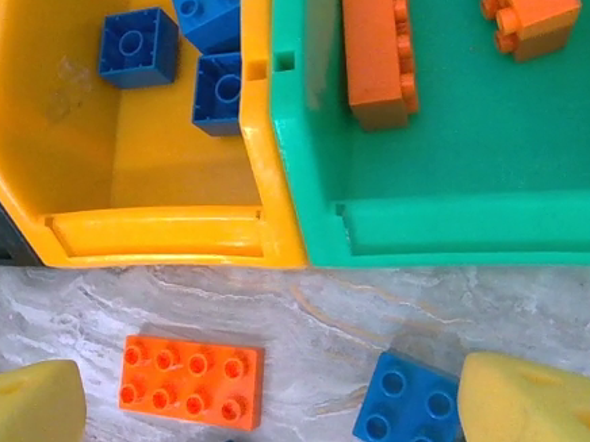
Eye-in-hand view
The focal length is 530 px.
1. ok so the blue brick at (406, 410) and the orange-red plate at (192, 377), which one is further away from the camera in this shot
the orange-red plate
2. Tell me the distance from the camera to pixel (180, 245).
20.5 centimeters
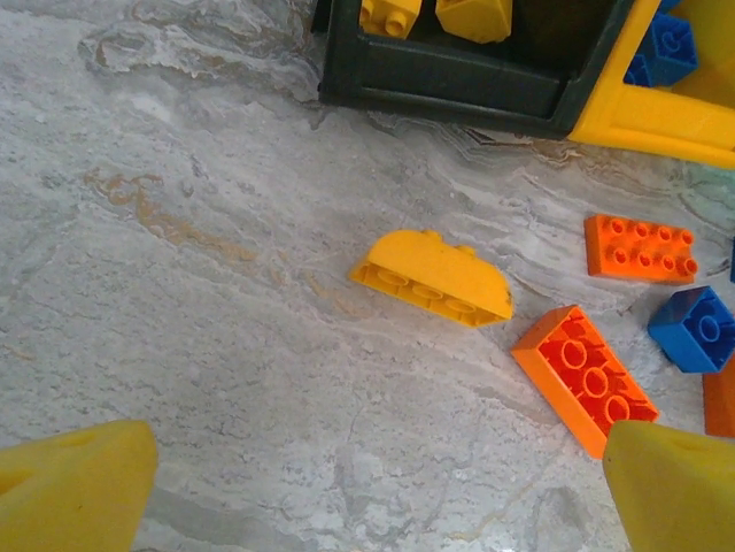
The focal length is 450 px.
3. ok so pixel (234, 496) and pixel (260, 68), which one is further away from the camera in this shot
pixel (260, 68)
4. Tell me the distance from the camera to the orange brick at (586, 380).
20.4 centimeters
